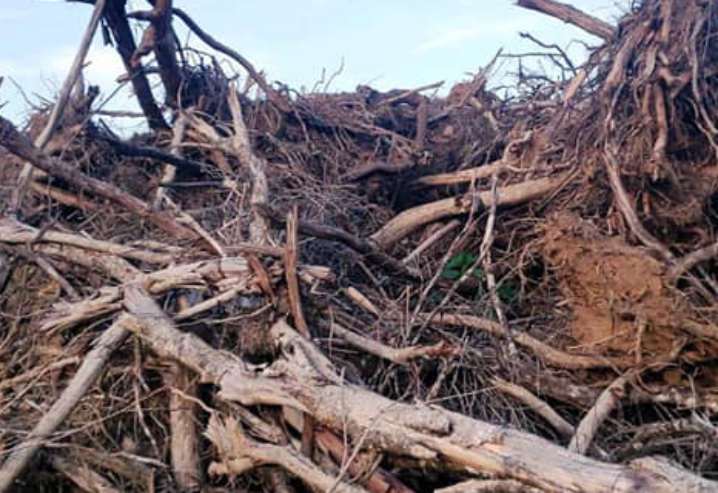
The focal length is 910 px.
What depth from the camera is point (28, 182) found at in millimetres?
5616

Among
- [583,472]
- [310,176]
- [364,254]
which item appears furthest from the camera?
[310,176]

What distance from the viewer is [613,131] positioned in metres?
4.35

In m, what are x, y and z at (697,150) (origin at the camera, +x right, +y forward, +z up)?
(1.68, 4.35, 0.48)

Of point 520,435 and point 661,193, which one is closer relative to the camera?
point 520,435

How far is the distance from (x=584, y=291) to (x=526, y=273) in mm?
718

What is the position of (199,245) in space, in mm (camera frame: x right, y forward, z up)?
(-742, 4405, 7)

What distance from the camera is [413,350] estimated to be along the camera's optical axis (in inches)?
150

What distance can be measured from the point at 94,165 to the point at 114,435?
2479mm

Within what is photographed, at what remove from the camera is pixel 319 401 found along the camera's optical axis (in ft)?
11.3

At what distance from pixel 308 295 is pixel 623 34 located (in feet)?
6.74

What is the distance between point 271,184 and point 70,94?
1.39 m

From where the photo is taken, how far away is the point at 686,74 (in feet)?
13.3

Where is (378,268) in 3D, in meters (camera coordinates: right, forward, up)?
(0.11, 4.70, -0.11)

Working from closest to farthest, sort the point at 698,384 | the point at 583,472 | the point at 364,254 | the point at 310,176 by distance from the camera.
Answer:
the point at 583,472 < the point at 698,384 < the point at 364,254 < the point at 310,176

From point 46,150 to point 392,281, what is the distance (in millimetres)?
2455

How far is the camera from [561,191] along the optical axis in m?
4.66

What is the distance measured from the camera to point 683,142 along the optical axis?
4.25m

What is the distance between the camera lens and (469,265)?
189 inches

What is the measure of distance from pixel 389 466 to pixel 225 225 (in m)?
1.60

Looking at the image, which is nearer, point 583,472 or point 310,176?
point 583,472

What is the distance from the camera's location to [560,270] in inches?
167
